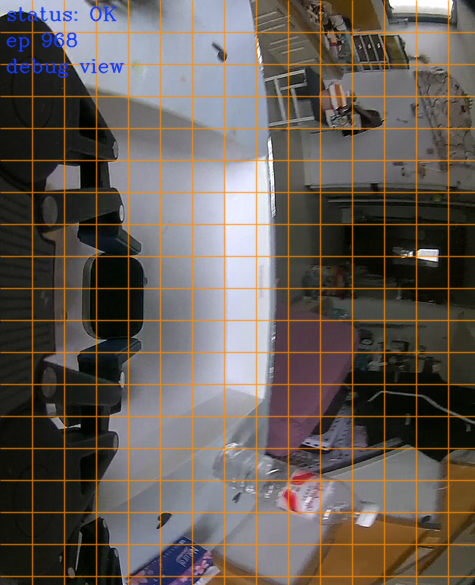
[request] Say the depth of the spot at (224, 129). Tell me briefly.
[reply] 29.7 centimeters or so.
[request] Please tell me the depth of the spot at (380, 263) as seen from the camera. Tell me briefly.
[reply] About 386.8 centimeters.
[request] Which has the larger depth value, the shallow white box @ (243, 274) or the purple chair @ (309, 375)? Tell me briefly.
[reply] That would be the purple chair.
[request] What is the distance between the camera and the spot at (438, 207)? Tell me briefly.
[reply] Maybe 283.3 centimeters.
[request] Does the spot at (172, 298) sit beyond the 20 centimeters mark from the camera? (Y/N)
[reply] Y
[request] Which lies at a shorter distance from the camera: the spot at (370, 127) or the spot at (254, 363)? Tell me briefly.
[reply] The spot at (254, 363), it seems.
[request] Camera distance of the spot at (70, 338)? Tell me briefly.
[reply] Depth: 17.2 centimeters.
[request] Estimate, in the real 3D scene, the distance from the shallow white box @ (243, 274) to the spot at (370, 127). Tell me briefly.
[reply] Estimated: 205.2 centimeters.
